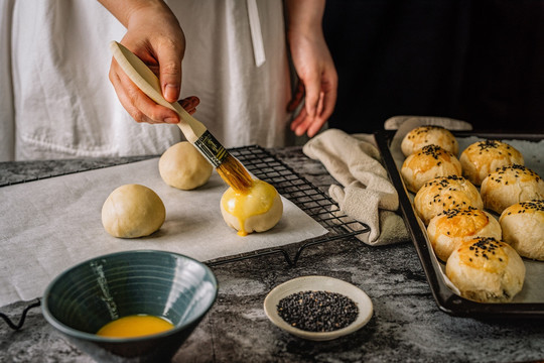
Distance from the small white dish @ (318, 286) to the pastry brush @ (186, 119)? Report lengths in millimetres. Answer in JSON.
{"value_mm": 197}

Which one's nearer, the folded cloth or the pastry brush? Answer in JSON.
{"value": "pastry brush"}

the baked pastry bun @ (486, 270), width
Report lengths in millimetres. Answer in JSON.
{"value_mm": 63}

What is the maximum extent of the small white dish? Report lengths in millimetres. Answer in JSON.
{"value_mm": 86}

